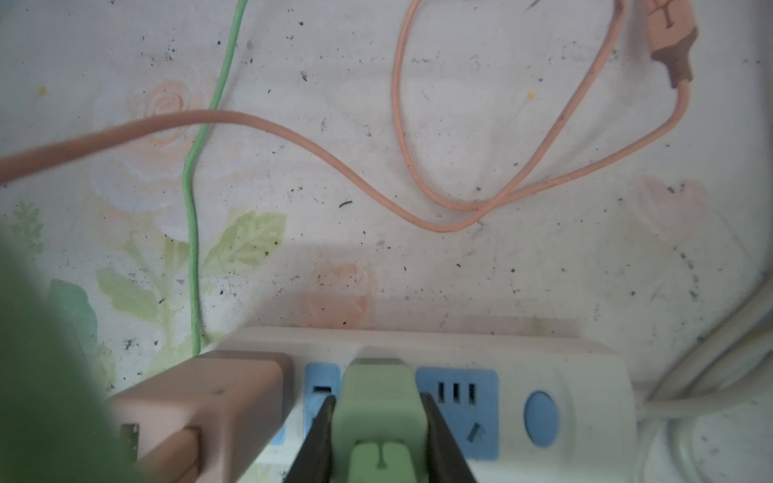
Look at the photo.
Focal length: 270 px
Q: gap between jaw tips and the white power strip at (586, 376)?
A) 9 cm B) 17 cm C) 5 cm
A: A
Q: camera to the pink adapter at (218, 397) distance pls
A) 15 cm B) 8 cm C) 28 cm
A: B
Q: If I wanted my jaws lined up with the pink adapter at (218, 397), how far would I slide sideways?
A) left by 5 cm B) right by 5 cm
A: A
